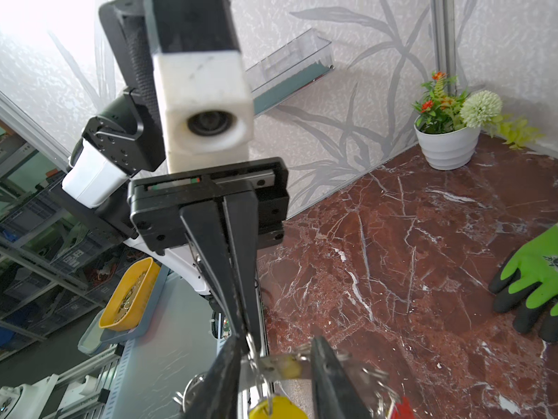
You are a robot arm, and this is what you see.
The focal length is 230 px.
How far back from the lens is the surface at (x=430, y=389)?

363 millimetres

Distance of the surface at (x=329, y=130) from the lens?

741 millimetres

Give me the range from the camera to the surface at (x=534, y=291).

364 millimetres

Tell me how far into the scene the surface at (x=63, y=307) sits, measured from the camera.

2476 millimetres

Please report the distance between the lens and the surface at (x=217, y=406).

62 millimetres

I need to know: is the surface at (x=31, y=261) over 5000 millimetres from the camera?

no

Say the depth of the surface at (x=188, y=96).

77 millimetres

